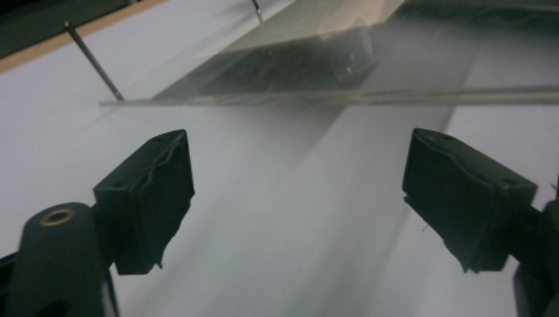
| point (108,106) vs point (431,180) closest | Point (431,180) |
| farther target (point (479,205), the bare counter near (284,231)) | The bare counter near (284,231) |
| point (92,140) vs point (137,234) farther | Point (92,140) |
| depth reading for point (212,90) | 27.0 cm |
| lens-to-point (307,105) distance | 24.7 cm |
